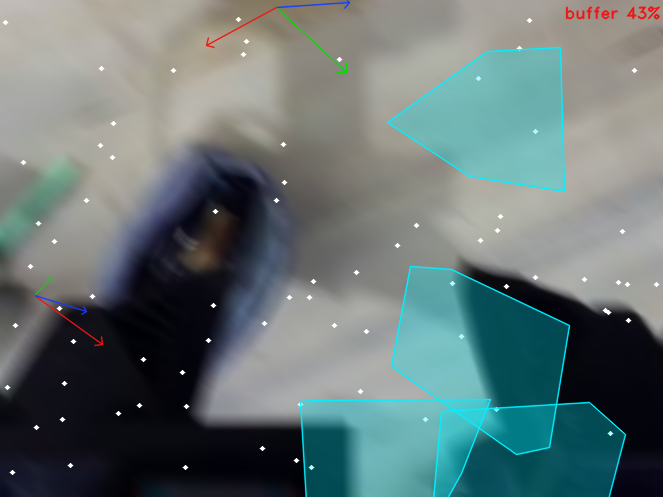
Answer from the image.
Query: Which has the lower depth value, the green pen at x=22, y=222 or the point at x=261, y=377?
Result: green pen at x=22, y=222
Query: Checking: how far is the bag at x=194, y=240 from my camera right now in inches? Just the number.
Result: 13.6
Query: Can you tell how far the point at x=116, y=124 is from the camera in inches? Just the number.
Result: 13.9
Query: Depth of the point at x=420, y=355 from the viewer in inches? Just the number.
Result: 17.1
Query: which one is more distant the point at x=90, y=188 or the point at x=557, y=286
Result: point at x=557, y=286
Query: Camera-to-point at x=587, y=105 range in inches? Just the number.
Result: 15.4
